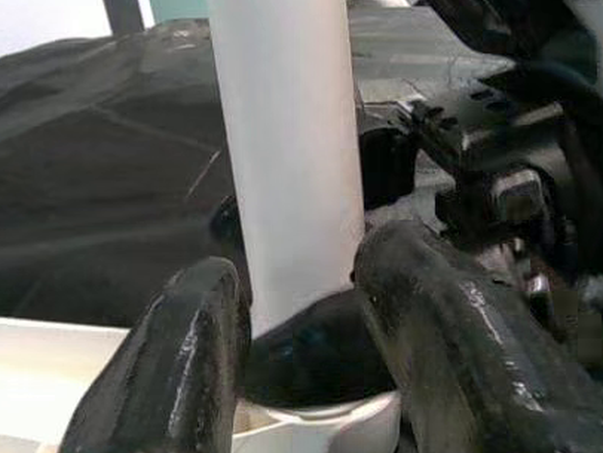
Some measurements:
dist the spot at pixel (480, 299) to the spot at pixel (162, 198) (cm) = 29
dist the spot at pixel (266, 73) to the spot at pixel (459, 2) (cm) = 5
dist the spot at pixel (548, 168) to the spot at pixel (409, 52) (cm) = 40
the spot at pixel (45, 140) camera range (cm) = 43
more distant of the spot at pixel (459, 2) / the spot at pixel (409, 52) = spot at pixel (409, 52)
